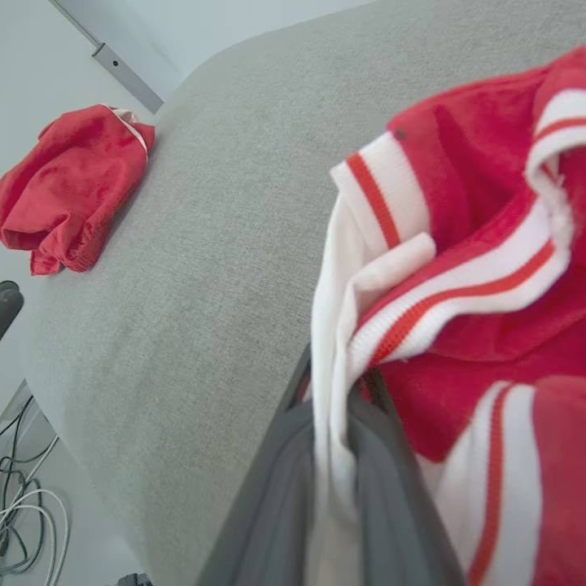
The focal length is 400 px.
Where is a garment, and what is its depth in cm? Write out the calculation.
Position in the image: (62, 194)
Opposite edges: (31, 250), (109, 107)
Size in the image = √((109 - 31)² + (250 - 107)²) = 163 px
Physical size ≈ 15.5 cm
Depth = focal length × physical size / size in the image = 400 × 15.5 / 163 = 38.0 cm
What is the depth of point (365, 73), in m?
0.27
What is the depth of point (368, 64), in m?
0.27
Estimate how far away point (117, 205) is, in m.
0.36
